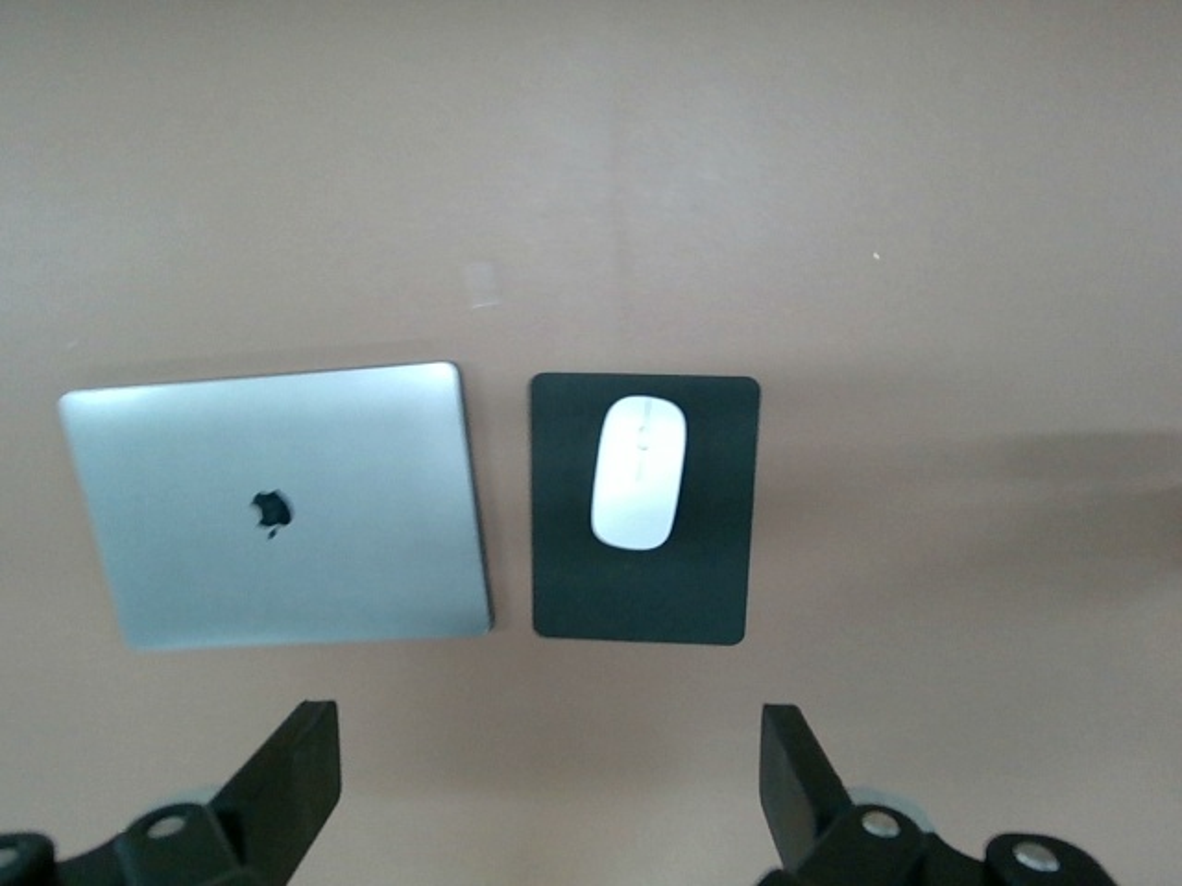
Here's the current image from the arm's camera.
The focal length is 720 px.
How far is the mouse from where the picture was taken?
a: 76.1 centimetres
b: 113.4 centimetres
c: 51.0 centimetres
c

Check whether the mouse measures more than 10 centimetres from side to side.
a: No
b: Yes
a

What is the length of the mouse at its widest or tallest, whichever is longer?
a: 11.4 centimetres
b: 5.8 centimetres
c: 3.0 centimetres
a

